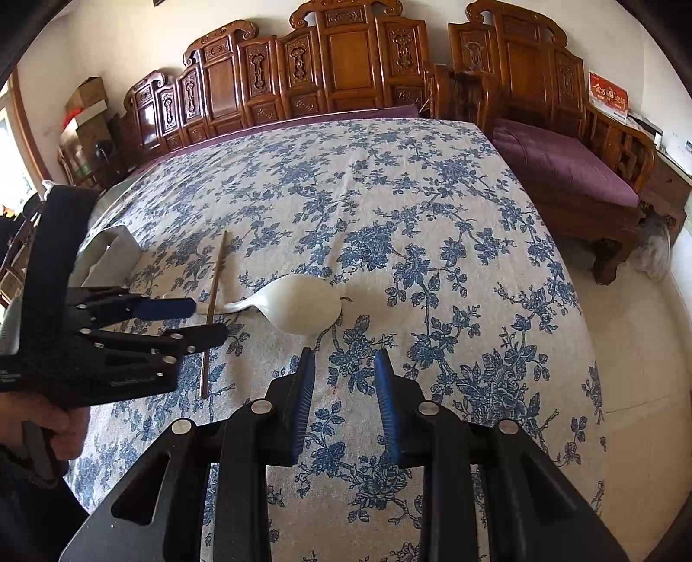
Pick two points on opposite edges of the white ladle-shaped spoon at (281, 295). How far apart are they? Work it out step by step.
True size ≈ 4.1 cm
Edge pixels: (273, 325), (287, 274)
Apparent size = √((287 − 273)² + (325 − 274)²) = 53 px
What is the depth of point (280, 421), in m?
0.075
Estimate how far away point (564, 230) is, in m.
0.588
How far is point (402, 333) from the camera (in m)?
0.183
